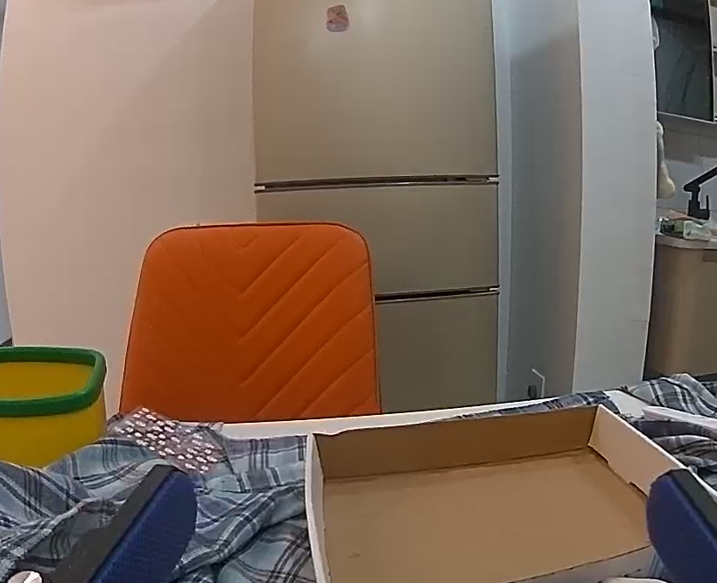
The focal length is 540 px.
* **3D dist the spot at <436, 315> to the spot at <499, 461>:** 76.3 cm
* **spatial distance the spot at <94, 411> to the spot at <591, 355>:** 124.2 cm
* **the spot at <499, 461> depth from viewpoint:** 40.2 cm
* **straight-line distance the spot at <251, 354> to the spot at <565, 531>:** 48.1 cm
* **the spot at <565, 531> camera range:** 30.7 cm
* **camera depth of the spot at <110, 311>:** 157.4 cm
